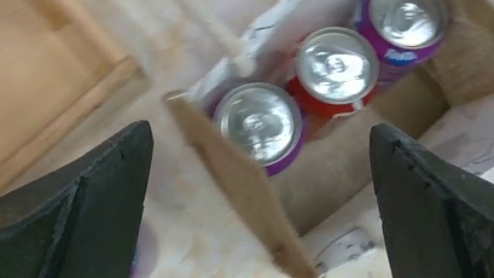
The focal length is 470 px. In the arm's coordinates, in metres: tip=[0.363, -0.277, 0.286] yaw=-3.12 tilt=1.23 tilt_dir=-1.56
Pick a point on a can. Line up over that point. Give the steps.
Can: at (256, 116)
Spot straight below the gripper: (258, 184)
Error right in the picture ≈ -0.002 m
Error up in the picture ≈ 0.047 m
Picture right, in the arm's axes = (cos(yaw), sin(yaw)) = (cos(-3.12), sin(-3.12)) = (-1.000, -0.022)
Picture up, in the arm's axes = (-sin(yaw), cos(yaw)) = (0.022, -1.000)
Move = error right × picture right + error up × picture up = -0.002 × (-1.000, -0.022) + 0.047 × (0.022, -1.000) = (0.003, -0.047) m
Goal = tip + move = (0.363, -0.277) + (0.003, -0.047) = (0.366, -0.324) m
Length of the move = √(0.003² + (-0.047)²) = 0.047 m
Lined up before moving (within 0.02 m)? 0.047 ≥ 0.02, so no
